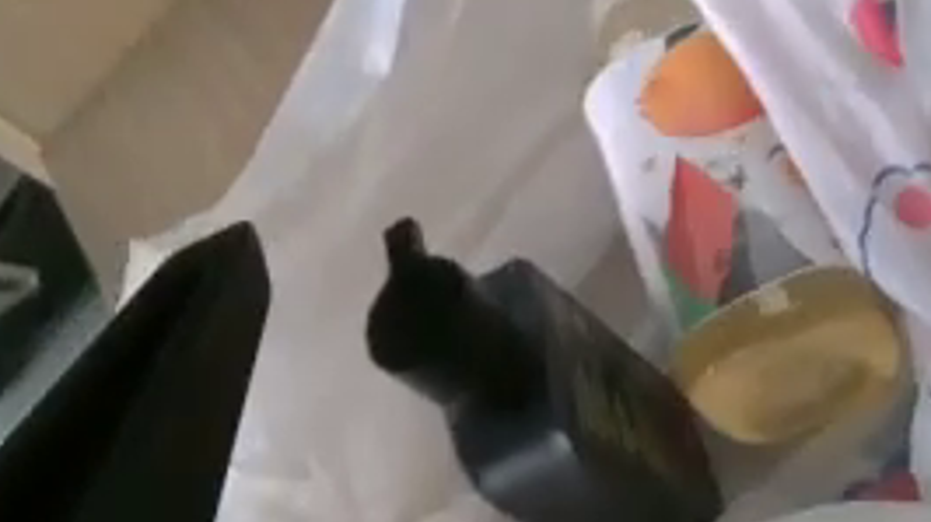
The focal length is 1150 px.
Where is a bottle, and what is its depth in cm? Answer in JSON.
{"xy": [575, 439], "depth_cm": 28.5}
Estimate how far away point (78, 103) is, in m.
0.671
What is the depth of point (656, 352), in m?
0.394
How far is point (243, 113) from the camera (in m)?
0.590
